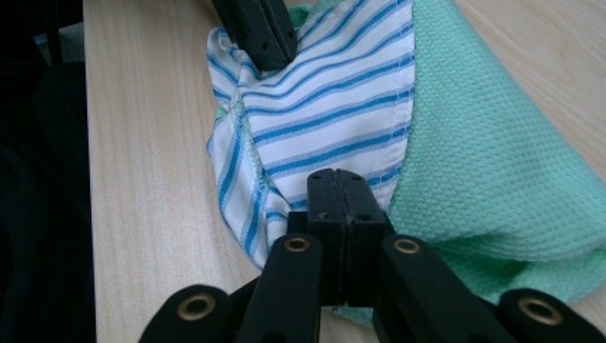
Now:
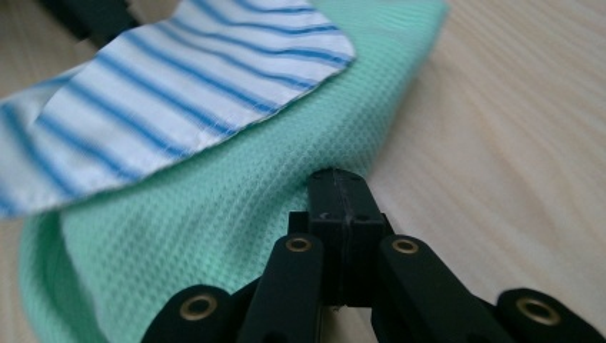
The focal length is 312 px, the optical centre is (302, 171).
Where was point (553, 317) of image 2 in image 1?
on the gripper
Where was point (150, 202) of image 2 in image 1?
[389, 159]
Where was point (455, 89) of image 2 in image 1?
out of view
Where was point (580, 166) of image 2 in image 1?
out of view
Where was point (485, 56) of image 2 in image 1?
out of view
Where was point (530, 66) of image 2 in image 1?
out of view
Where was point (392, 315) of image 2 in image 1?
on the gripper
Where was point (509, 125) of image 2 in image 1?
out of view
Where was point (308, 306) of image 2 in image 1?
on the gripper
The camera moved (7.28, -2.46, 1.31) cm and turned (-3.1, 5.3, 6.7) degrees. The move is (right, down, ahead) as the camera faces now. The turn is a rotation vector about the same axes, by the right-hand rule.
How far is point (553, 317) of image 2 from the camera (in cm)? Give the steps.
Same point in image 1: it moves with the camera, so can't triangulate
Depth: about 5.1 cm
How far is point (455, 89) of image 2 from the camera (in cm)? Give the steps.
Same point in image 1: out of view, so can't triangulate
Depth: about 14.3 cm
